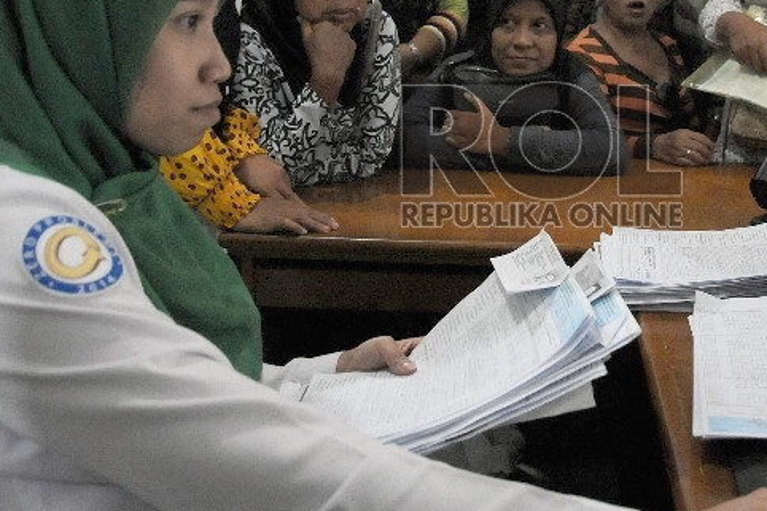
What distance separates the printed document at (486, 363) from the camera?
roughly 99.5 centimeters
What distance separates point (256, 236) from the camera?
roughly 142.6 centimeters
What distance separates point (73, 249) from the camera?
roughly 74.8 centimeters
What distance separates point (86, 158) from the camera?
roughly 87.3 centimeters
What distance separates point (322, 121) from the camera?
roughly 167.5 centimeters
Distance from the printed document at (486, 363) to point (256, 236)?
roughly 53.5 centimeters
